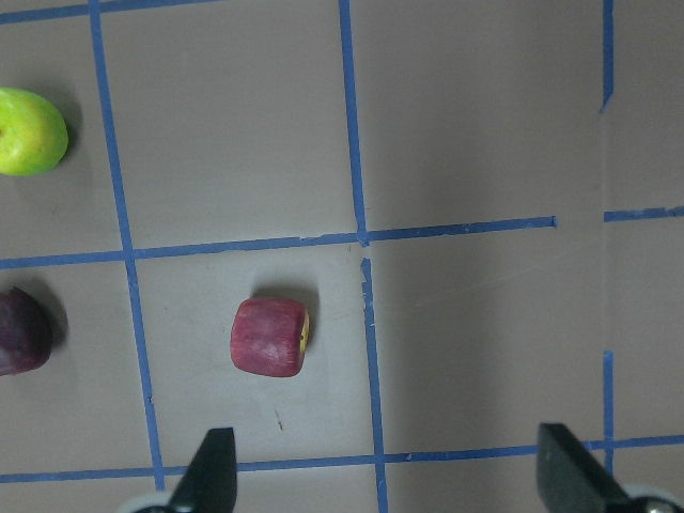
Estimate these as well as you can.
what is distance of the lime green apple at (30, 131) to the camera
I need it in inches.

17.1 in

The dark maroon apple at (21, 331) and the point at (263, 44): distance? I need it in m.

0.358 m

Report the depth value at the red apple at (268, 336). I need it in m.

0.444 m

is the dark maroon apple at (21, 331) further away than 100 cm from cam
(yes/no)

No

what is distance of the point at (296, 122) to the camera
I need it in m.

0.482 m

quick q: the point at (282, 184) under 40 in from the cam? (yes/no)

Yes

